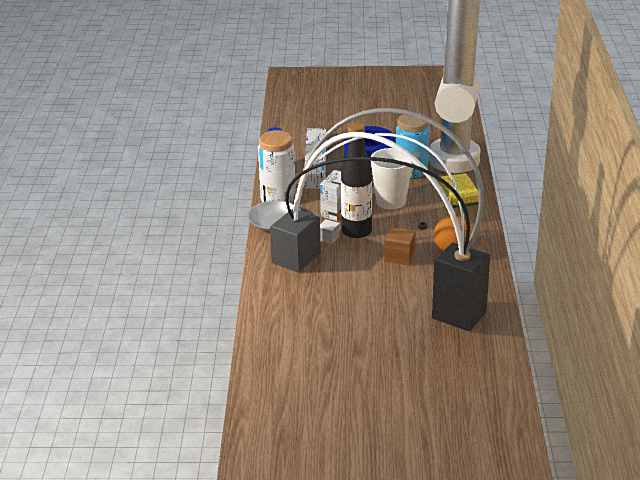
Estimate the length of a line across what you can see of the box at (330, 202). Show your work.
Actual size ≈ 8.8 cm
Edges: (330, 174), (330, 218)
Apparent size = 218 - 174 = 44 px
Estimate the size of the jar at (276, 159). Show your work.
Actual size ≈ 13.9 cm
Edges: (275, 130), (278, 199)
Apparent size = sqrt((278 - 275)^2 + (199 - 130)^2) = 69 px
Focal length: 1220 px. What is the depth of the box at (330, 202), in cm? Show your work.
Distance from the camera = focal length * actual size / apparent size = 1220 * 8.8 / 44 = 244.0 cm
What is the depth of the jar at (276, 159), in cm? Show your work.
Distance from the camera = focal length * actual size / apparent size = 1220 * 13.9 / 69 = 245.8 cm
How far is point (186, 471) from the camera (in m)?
2.805
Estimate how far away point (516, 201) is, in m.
3.769
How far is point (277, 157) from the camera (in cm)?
241.4
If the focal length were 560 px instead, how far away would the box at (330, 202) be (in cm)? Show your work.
Distance from the camera = focal length * actual size / apparent size = 560 * 8.8 / 44 = 112.0 cm
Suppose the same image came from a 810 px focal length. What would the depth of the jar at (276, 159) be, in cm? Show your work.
Distance from the camera = focal length * actual size / apparent size = 810 * 13.9 / 69 = 163.2 cm
